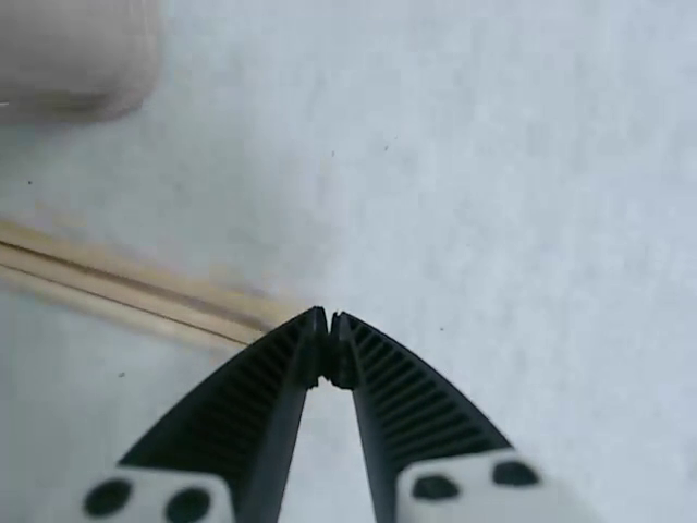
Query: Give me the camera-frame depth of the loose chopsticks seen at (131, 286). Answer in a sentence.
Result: The estimated depth of the loose chopsticks seen at (131, 286) from the camera is 17.2 cm.
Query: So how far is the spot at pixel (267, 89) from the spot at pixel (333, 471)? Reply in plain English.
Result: Straight-line distance, the spot at pixel (267, 89) to the spot at pixel (333, 471): 13.9 cm.
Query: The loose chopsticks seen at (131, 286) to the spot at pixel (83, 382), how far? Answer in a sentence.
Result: Going straight from the loose chopsticks seen at (131, 286) to the spot at pixel (83, 382) covers 4.1 cm.
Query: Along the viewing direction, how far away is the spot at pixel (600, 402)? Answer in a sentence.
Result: Looking through the camera, the spot at pixel (600, 402) is about 18.7 cm away.
